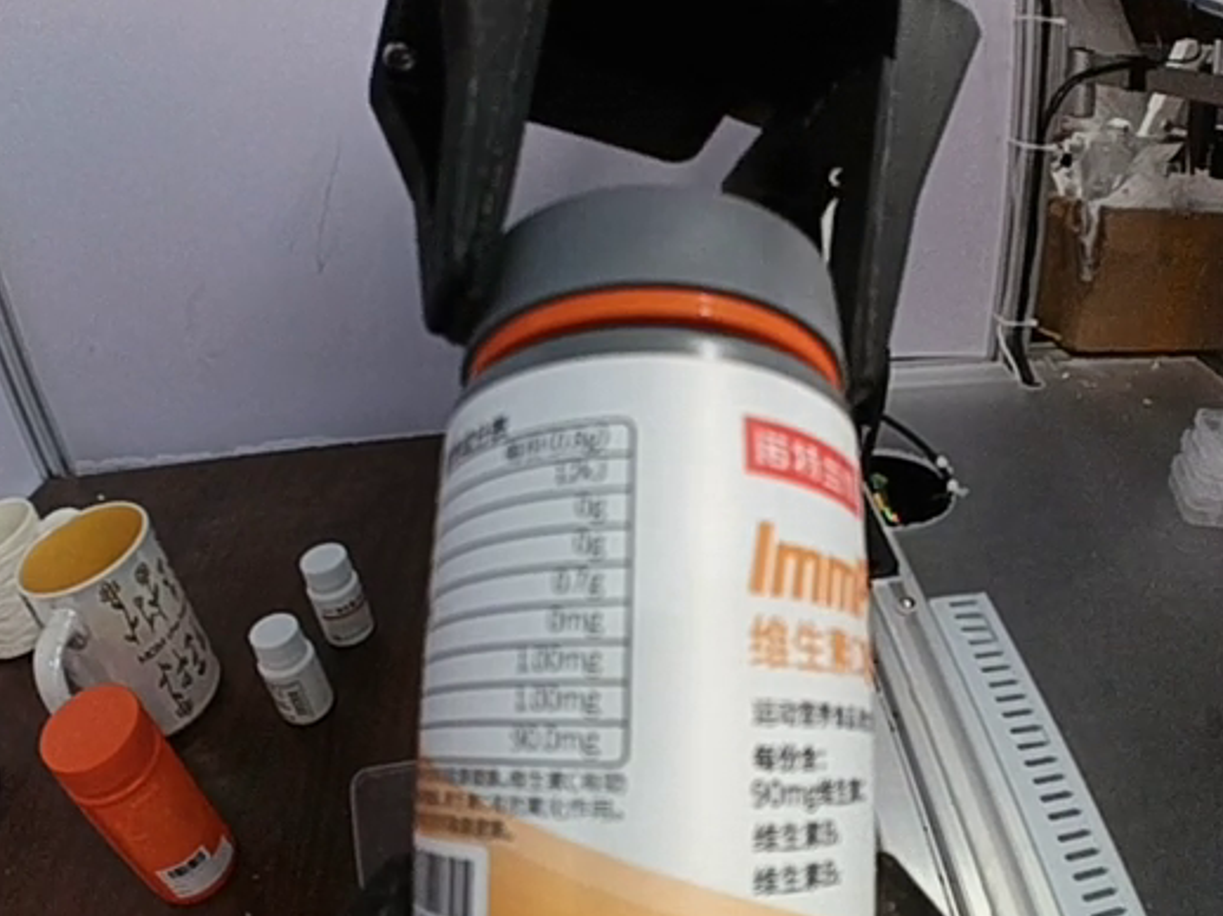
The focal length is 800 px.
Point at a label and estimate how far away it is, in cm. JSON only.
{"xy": [648, 695], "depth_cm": 6.7}
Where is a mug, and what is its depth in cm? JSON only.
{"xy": [97, 581], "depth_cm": 33.8}
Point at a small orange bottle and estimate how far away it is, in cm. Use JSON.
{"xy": [102, 747], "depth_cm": 26.2}
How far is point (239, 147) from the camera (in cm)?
59.5
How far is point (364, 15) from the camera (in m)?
0.544
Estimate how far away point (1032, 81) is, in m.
0.566
